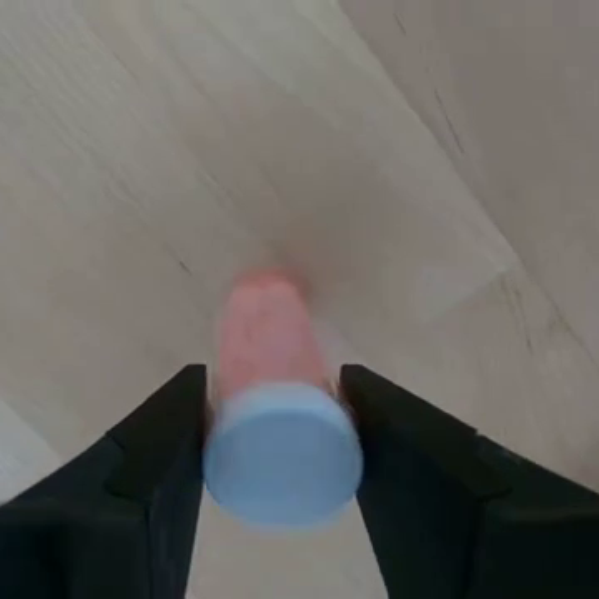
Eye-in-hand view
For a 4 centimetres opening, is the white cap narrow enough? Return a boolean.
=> True
